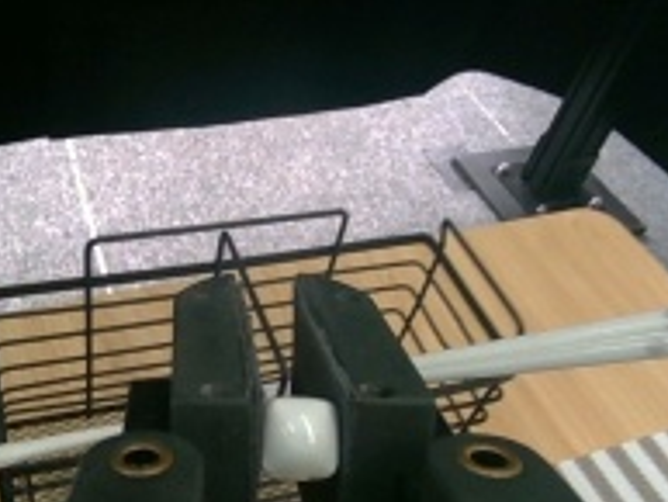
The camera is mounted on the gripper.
Does point (233, 43) appear deeper in the image than point (607, 223)? (yes/no)
Yes

How far is point (406, 202) from where the picture was taken? Answer in a sentence.
That's 1.6 meters.

Estimate, in the real 3D scene, the distance from point (233, 43) to point (195, 8). Answer in a sentence.
I'd say 0.1 meters.

